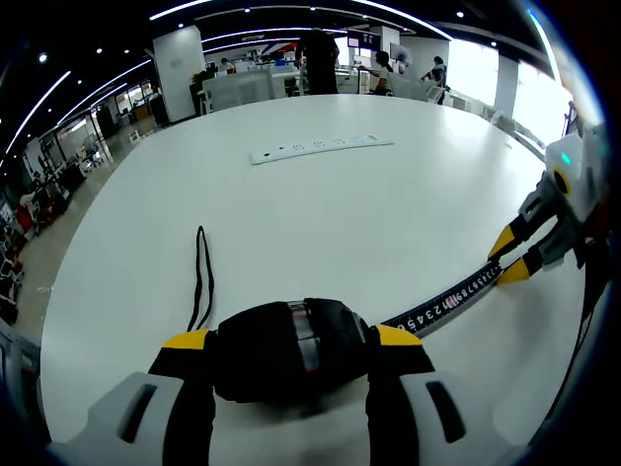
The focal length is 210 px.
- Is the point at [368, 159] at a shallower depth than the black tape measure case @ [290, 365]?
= no
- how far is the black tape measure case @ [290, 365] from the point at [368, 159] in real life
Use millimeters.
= 344
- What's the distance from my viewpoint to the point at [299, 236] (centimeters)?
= 21.8
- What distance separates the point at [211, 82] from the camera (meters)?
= 1.038
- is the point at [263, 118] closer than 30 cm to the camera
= no
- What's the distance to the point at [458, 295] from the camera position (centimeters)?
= 15.5
